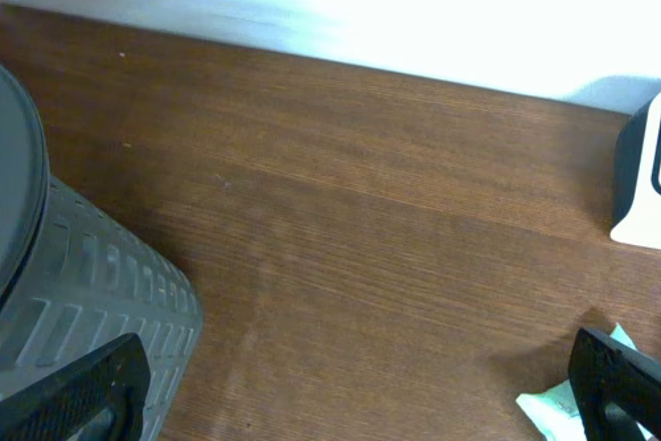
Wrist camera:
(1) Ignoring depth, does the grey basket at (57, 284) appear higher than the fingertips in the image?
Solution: yes
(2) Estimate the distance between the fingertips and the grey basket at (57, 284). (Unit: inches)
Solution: 6.2in
